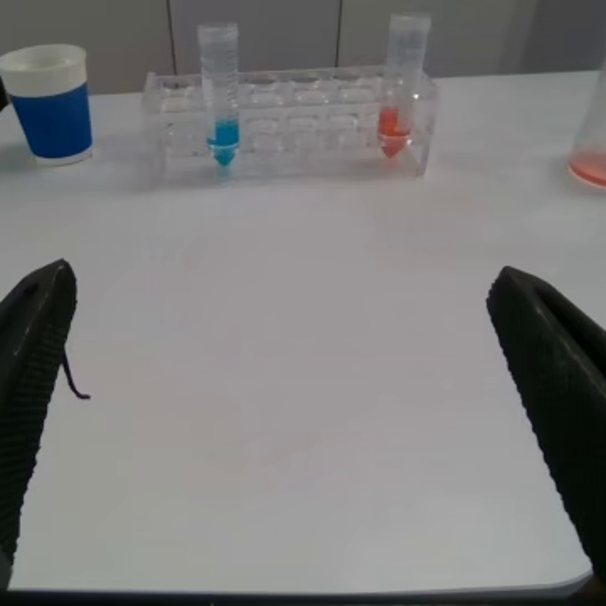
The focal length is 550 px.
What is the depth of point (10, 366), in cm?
8.5
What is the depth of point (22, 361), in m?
0.089
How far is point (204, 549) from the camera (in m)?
0.228
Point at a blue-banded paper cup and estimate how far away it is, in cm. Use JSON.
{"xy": [44, 69], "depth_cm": 44.9}
